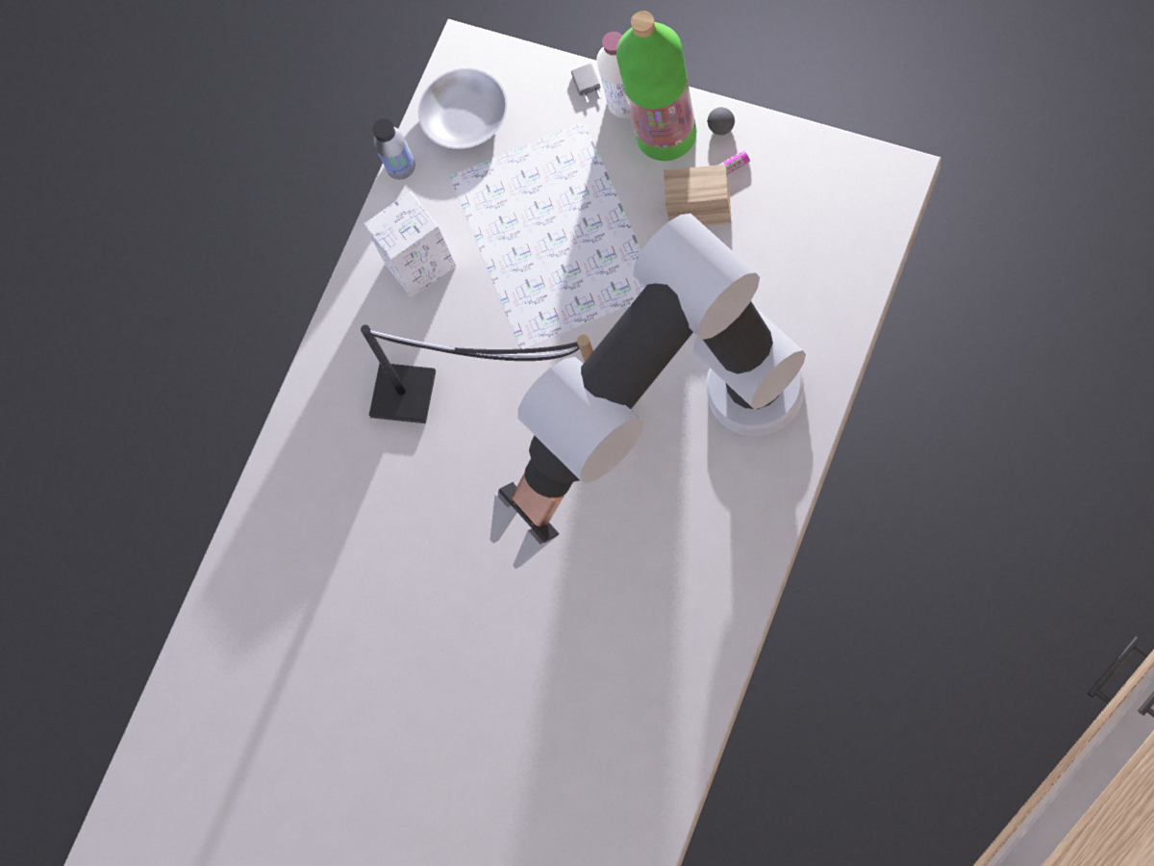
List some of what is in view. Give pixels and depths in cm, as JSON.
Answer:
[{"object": "bowl", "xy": [463, 108], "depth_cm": 320.5}, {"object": "box", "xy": [411, 244], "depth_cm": 299.6}]

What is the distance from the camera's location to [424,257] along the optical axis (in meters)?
3.045

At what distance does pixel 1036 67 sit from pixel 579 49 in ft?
2.688

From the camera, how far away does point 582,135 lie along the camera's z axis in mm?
3167

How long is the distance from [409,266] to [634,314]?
1.975 feet

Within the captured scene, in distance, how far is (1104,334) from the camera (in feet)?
12.120

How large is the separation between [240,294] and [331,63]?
0.483m

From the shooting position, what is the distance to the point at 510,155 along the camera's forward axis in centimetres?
317.2

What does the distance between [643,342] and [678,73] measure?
1.888 ft

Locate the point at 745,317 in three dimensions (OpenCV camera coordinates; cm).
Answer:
(20.3, -13.9, 265.0)

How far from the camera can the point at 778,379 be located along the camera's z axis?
284.4 centimetres

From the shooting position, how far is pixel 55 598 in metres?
3.793

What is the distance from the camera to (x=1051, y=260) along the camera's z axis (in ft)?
12.313

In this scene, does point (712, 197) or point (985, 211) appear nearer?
point (712, 197)

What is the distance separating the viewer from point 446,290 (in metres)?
3.112

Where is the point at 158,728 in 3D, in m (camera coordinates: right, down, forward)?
(-0.561, 0.396, 2.947)

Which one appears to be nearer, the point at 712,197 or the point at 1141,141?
the point at 712,197

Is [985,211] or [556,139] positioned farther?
[985,211]
